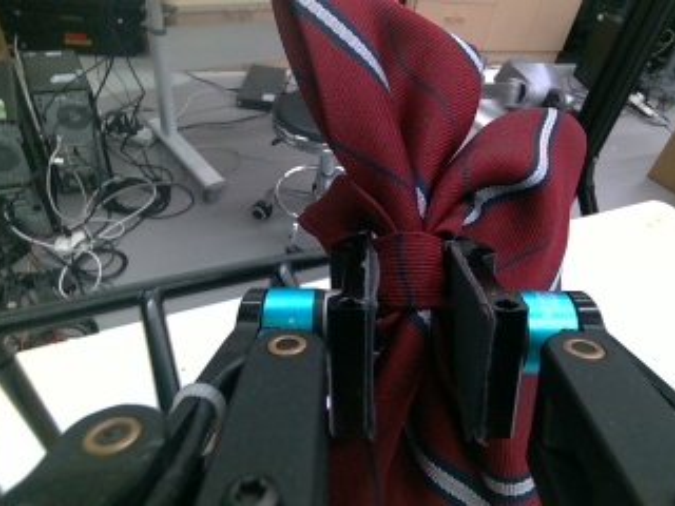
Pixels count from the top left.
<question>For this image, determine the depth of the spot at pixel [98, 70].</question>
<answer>7.2 feet.</answer>
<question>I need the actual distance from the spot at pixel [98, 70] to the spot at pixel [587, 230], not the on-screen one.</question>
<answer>7.6 feet.</answer>
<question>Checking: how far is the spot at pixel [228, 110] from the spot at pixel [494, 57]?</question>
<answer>6.1 feet.</answer>
